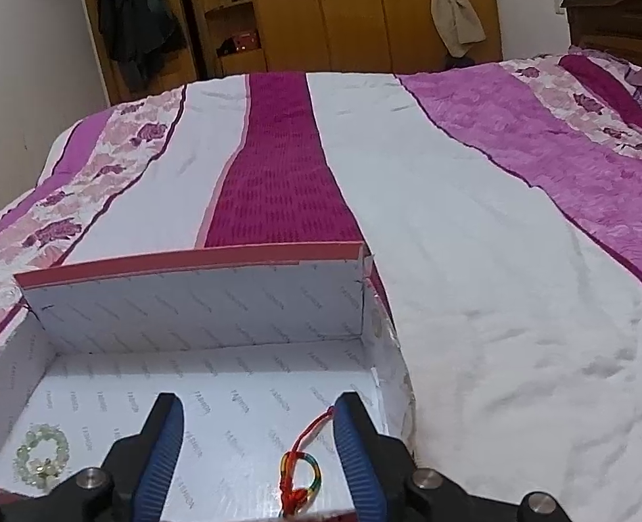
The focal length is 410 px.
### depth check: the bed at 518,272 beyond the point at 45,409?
yes

